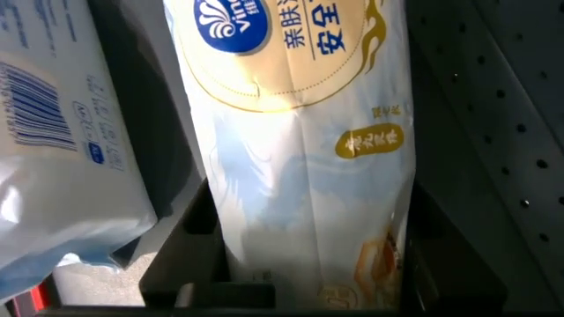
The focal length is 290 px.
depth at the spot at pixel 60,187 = 0.097 m
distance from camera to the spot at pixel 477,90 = 0.197 m
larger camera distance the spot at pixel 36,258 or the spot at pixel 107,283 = the spot at pixel 107,283
